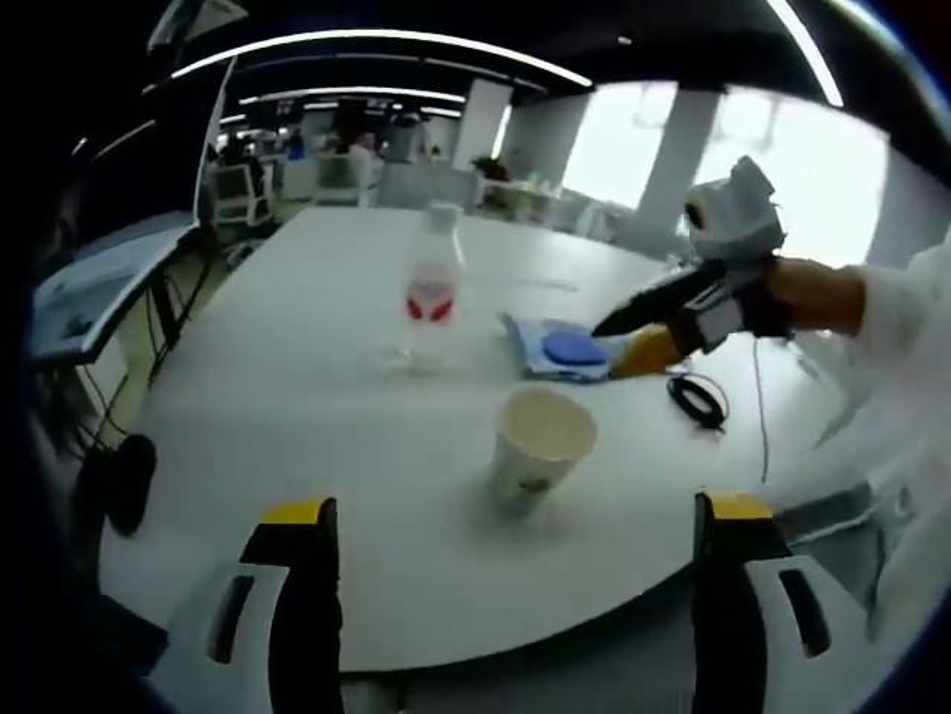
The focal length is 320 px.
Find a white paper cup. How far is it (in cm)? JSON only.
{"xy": [546, 432], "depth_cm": 22.7}
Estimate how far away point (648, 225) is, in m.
2.75
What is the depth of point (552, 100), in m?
3.84
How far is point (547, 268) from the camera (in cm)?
76.9
